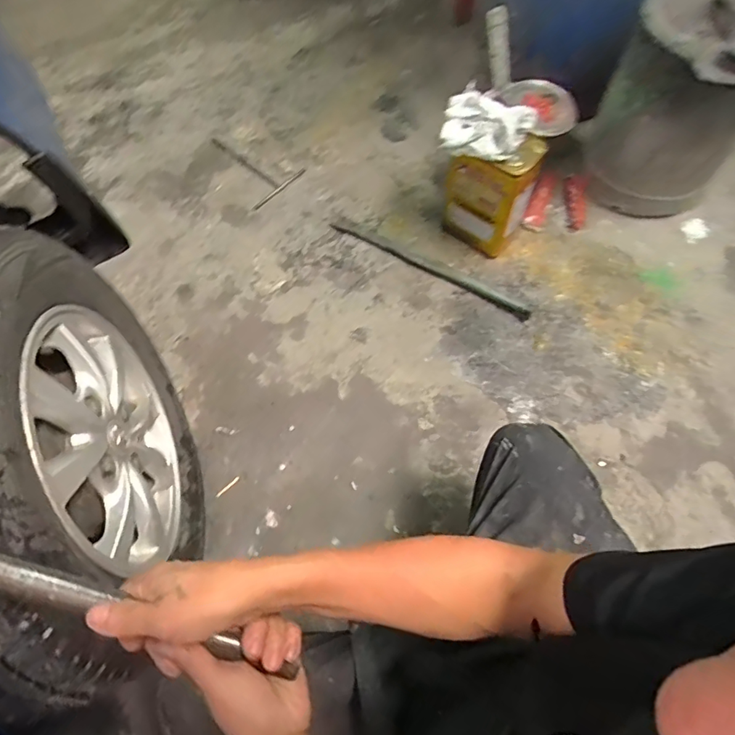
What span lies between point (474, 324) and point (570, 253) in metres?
0.303

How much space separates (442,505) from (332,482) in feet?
0.739

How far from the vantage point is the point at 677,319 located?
99.2 centimetres

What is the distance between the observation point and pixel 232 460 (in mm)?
998

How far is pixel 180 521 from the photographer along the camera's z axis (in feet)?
2.753

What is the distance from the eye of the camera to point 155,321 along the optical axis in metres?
1.147

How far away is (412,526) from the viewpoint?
3.025 feet

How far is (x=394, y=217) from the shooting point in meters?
1.250

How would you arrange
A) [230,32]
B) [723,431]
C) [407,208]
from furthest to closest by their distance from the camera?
[230,32], [407,208], [723,431]

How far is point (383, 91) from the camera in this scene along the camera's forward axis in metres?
1.338

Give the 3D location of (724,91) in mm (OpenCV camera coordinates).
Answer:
(570, -441, 754)

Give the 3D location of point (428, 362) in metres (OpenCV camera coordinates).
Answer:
(0.137, -0.012, 1.051)

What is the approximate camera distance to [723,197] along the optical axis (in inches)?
39.76

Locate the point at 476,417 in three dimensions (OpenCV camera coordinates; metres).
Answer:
(0.233, 0.106, 1.005)

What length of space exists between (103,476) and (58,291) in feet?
0.837

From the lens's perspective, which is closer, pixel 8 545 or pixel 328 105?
pixel 8 545

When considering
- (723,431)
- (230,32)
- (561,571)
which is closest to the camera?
(561,571)

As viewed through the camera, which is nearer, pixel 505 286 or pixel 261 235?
pixel 505 286

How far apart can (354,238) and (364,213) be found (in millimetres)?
97

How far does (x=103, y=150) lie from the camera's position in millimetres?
1380

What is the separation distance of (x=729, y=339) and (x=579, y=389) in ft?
1.016

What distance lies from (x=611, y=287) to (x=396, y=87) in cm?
79.5

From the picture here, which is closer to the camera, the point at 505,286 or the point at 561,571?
the point at 561,571
